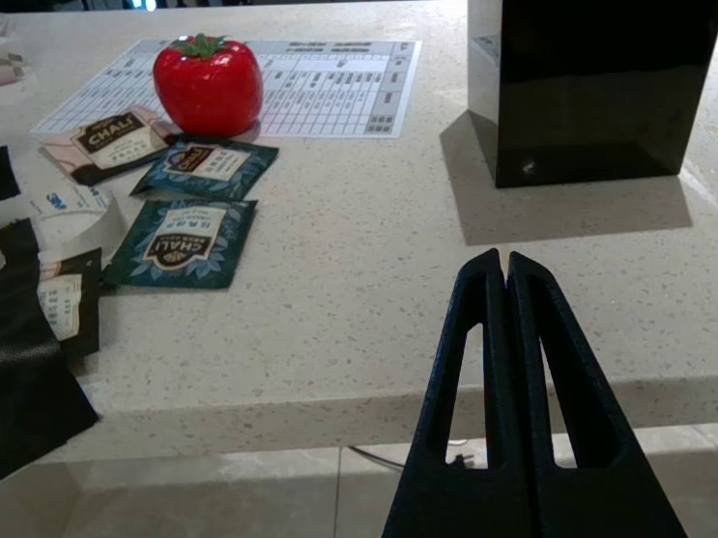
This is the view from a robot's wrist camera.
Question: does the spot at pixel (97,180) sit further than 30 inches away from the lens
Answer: Nope

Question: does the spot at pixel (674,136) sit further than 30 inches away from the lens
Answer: Nope

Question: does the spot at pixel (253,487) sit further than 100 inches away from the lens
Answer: Nope

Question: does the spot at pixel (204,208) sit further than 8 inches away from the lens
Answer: Yep

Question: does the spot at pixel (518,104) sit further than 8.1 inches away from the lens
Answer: Yep

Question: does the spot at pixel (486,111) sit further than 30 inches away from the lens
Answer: Nope

